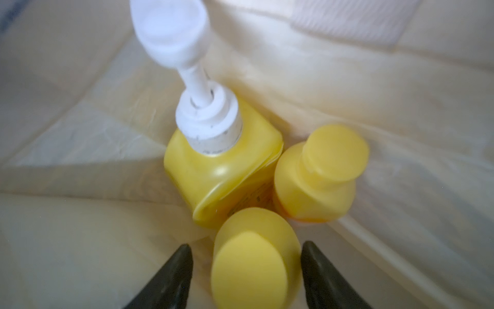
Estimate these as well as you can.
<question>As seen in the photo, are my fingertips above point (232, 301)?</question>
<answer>yes</answer>
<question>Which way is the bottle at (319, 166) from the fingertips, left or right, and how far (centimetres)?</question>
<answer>right by 3.4</answer>
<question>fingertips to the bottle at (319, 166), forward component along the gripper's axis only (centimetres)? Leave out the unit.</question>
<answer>0.7</answer>
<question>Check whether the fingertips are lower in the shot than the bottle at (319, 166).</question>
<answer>yes</answer>
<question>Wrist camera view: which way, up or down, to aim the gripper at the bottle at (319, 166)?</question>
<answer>up</answer>
